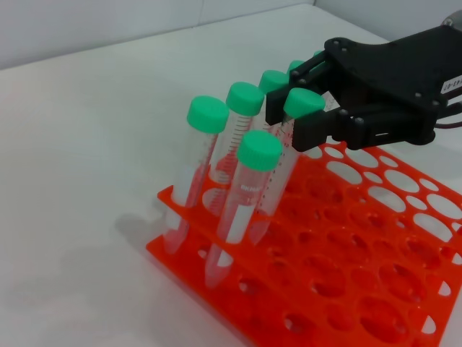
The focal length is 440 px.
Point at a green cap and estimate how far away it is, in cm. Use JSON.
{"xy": [207, 115], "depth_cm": 21.5}
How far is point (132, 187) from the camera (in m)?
0.330
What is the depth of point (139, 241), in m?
0.291
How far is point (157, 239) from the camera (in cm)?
28.3
